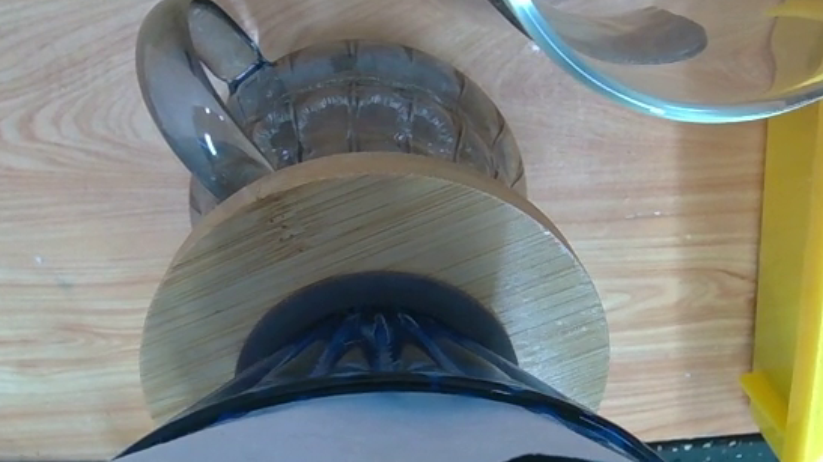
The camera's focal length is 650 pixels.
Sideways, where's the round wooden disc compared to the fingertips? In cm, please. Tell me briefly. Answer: Just about 0.3 cm left.
